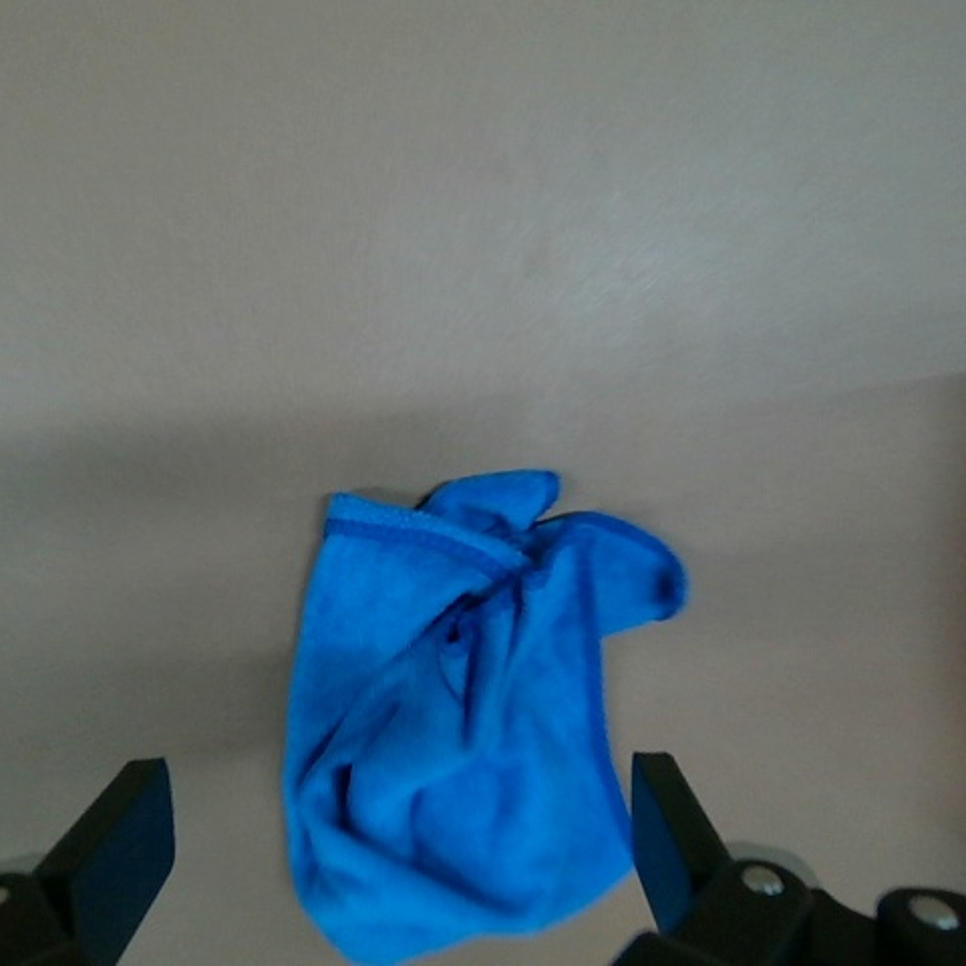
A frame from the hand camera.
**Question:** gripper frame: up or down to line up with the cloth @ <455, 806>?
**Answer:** Shift down.

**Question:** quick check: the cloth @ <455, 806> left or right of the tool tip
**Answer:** Should be right.

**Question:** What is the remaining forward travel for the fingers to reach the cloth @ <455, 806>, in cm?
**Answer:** Roughly 8.4 centimetres ahead of the tips.

